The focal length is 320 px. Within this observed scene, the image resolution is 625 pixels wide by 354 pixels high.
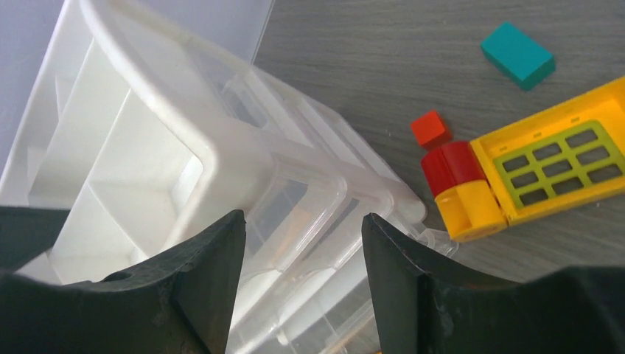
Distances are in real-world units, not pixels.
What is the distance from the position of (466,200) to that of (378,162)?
0.096 meters

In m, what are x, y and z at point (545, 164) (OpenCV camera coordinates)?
(0.177, -0.012, 0.236)

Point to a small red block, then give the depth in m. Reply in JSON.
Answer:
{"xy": [430, 129], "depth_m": 0.279}

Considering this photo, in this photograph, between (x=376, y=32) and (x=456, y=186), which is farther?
(x=376, y=32)

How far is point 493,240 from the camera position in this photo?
0.256 meters

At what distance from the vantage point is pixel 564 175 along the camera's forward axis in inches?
9.02

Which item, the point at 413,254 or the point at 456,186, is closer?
the point at 413,254

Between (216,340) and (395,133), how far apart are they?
274 mm

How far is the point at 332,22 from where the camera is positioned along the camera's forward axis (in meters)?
0.415

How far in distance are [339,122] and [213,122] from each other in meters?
0.205

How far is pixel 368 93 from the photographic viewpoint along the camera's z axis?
0.359 meters

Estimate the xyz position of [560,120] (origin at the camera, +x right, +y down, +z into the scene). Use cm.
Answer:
(17.8, -4.3, 22.2)

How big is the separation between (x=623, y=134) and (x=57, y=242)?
375 millimetres

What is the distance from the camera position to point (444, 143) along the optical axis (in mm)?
284

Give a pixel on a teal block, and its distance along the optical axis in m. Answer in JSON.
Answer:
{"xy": [517, 54], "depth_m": 0.245}

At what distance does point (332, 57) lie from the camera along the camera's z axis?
40.4 cm

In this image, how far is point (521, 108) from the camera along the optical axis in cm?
25.9

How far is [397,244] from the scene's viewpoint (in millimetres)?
100

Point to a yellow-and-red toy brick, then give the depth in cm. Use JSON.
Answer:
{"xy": [545, 169], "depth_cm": 23.8}
